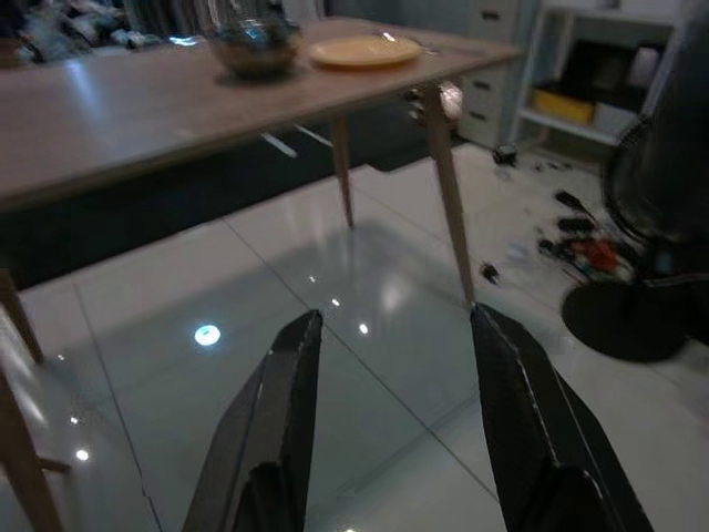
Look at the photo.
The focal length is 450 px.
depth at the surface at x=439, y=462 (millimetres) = 907
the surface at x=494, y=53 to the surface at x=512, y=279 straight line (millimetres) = 723
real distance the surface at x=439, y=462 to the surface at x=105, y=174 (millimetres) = 780
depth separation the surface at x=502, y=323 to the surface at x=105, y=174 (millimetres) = 392
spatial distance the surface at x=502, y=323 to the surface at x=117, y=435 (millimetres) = 1084
